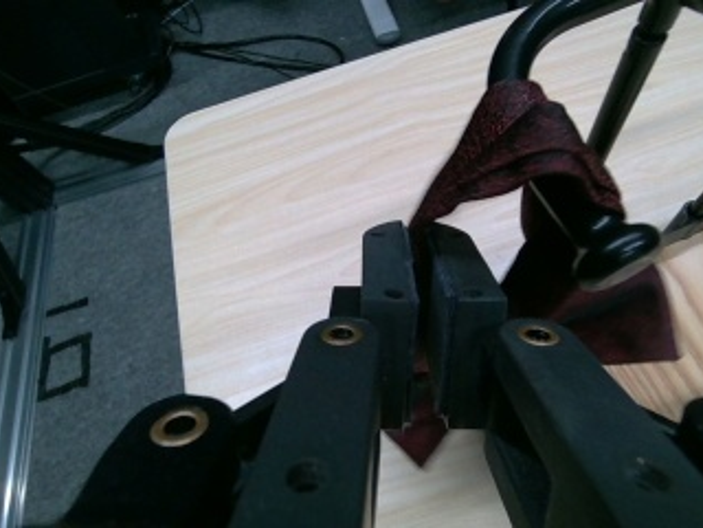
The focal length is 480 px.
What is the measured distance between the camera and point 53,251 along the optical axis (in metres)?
1.164

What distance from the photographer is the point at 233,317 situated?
290 millimetres

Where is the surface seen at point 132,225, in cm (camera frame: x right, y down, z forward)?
(-51.3, -9.0, 115.3)

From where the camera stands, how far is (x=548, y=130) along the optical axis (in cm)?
6.8

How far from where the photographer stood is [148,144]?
128.0cm

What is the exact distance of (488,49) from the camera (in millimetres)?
356

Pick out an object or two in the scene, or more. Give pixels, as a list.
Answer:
- dark red tie (530, 148)

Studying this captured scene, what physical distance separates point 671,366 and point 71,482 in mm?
1013

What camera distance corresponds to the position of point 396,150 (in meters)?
0.327

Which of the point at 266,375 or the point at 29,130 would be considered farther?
the point at 29,130

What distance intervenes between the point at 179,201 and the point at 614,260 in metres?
0.321

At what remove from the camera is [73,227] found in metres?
1.189

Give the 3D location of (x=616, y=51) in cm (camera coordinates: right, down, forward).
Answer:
(19.1, -15.3, 33.1)

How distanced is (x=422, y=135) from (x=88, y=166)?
1207 mm

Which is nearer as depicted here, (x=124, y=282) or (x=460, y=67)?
(x=460, y=67)

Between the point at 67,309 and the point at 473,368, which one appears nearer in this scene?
the point at 473,368

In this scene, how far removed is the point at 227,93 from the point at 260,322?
1.181 m

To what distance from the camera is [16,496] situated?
908 millimetres
